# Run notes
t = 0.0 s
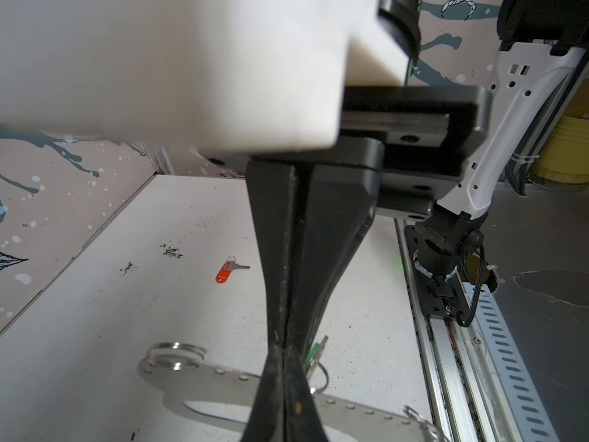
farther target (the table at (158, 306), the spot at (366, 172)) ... the table at (158, 306)
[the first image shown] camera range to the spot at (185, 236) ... 580 mm
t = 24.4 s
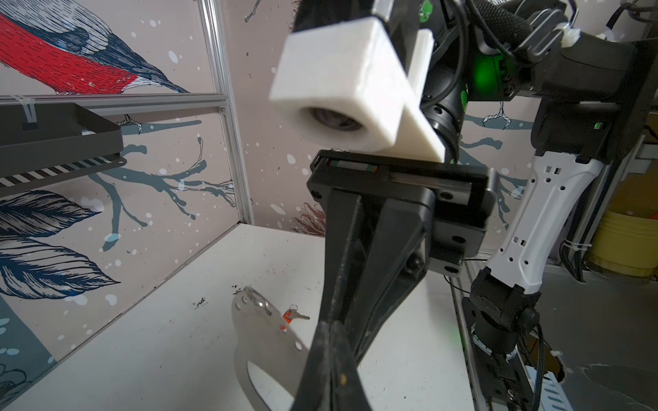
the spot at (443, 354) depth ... 424 mm
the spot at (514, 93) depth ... 168 mm
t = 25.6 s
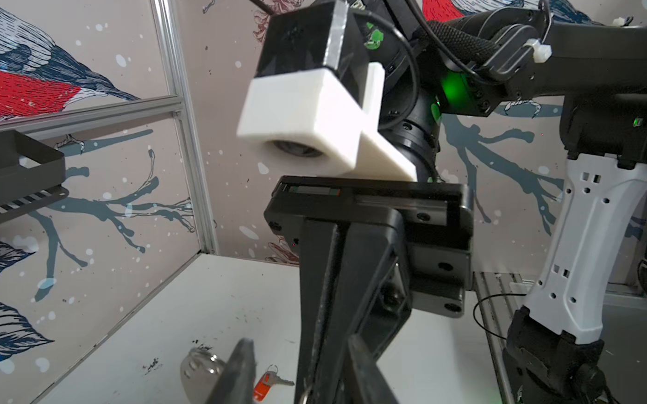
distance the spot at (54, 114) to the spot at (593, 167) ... 781 mm
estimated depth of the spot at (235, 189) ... 868 mm
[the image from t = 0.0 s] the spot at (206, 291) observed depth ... 472 mm
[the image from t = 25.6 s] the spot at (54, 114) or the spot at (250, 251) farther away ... the spot at (250, 251)
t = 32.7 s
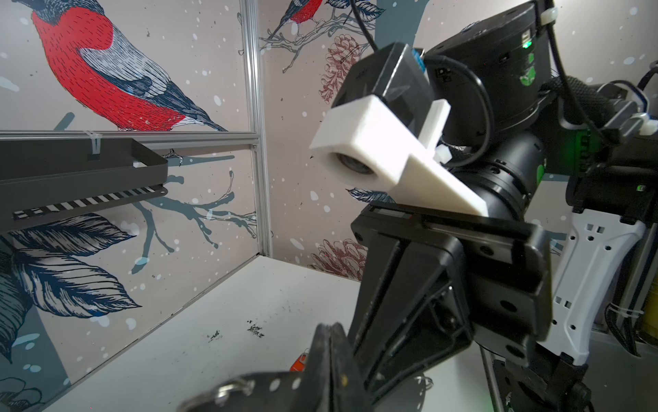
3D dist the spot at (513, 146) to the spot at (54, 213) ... 532 mm
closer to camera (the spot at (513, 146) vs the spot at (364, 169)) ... the spot at (364, 169)
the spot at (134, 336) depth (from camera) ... 548 mm
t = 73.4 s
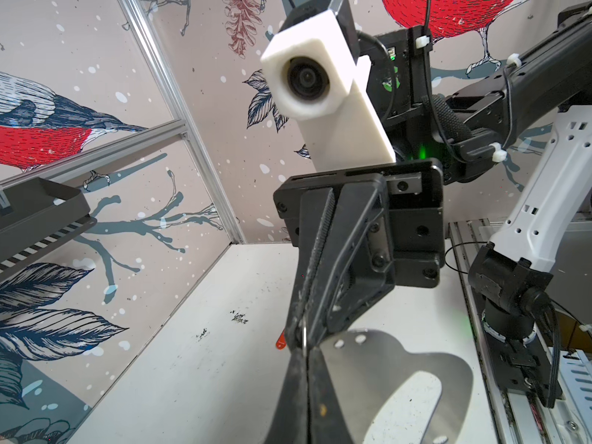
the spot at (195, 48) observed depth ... 660 mm
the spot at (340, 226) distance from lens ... 121 mm
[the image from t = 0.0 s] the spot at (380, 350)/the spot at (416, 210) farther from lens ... the spot at (380, 350)
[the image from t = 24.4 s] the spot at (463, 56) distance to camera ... 163 mm
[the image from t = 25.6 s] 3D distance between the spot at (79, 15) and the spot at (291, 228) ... 706 mm
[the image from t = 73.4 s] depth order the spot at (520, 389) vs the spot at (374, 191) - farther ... the spot at (520, 389)
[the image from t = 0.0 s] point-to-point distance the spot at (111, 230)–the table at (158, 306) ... 286 mm
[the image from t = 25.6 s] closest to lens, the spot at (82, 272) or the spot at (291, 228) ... the spot at (291, 228)
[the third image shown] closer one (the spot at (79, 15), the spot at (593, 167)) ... the spot at (593, 167)
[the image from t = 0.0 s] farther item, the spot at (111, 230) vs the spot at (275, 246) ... the spot at (111, 230)
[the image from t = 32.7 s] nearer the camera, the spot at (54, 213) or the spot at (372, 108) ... the spot at (372, 108)
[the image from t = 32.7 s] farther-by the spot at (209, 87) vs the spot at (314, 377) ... 597 mm
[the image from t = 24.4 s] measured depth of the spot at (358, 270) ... 119 mm
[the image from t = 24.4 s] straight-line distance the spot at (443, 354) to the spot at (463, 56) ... 461 mm
